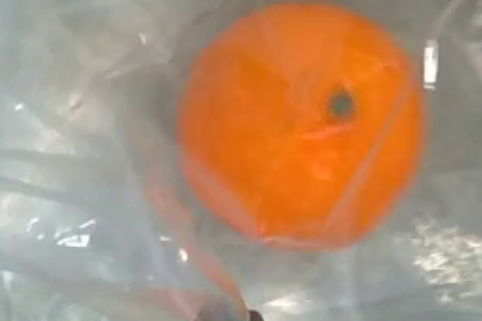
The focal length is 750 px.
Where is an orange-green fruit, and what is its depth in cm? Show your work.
Location: (303, 102)
Opposite edges: (302, 4), (302, 247)
Apparent span = 247 - 4 = 243 px
Real span ~ 8.6 cm
Distance = focal length * real span / apparent span = 750 * 8.6 / 243 = 26.5 cm
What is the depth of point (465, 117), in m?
0.280
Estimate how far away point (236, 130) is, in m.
0.259
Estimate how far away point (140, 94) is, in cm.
26.8
